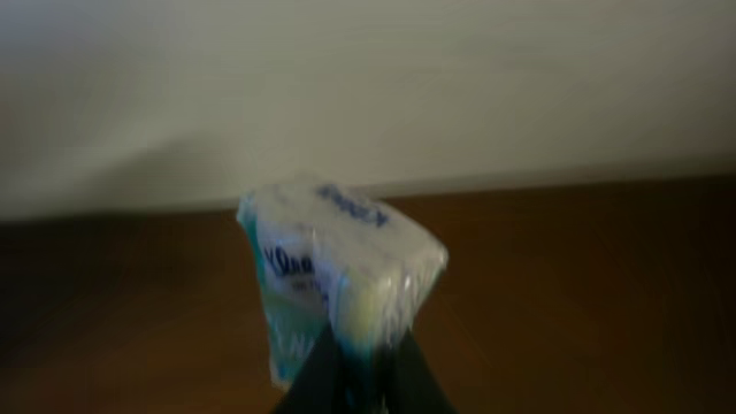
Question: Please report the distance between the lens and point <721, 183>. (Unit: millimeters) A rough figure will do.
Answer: 444 mm

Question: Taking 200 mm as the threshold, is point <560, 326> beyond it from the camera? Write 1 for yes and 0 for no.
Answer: 1

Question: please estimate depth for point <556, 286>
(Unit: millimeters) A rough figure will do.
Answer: 306 mm

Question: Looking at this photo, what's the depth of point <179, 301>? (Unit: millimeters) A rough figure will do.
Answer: 231 mm

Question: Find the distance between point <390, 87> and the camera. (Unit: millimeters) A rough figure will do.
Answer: 210 mm

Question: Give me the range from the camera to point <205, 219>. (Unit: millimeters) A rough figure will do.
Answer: 263 mm

